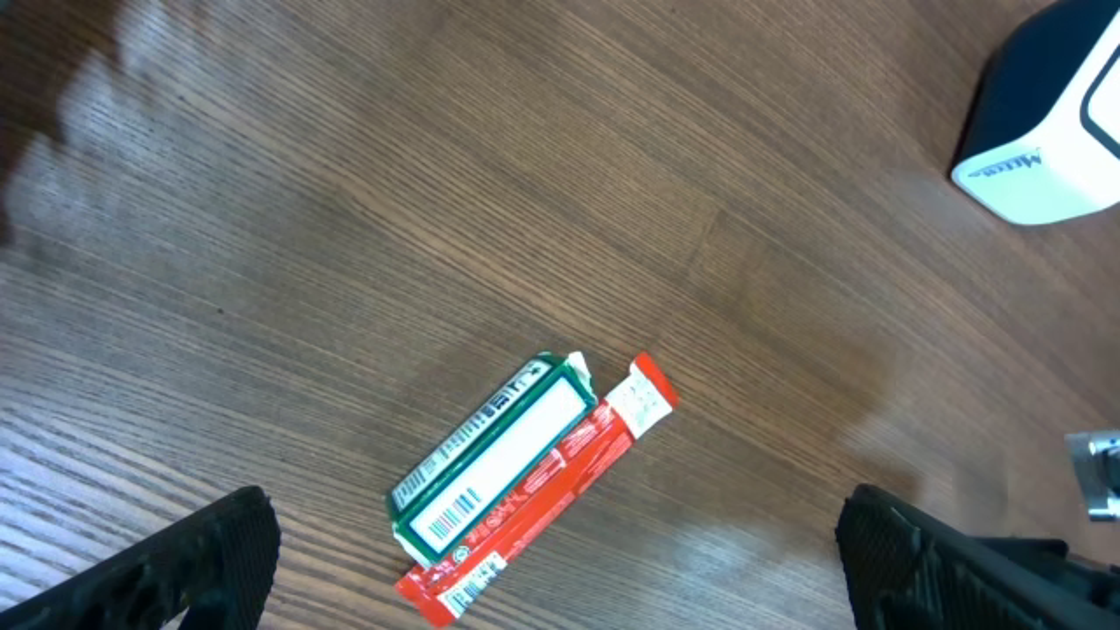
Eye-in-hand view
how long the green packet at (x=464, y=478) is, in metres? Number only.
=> 0.101
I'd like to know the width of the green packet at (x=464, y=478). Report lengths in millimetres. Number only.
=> 34
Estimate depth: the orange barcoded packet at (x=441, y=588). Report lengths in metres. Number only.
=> 0.247
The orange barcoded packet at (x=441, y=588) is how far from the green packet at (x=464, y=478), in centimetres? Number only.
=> 6.2
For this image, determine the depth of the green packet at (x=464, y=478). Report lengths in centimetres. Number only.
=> 22.3
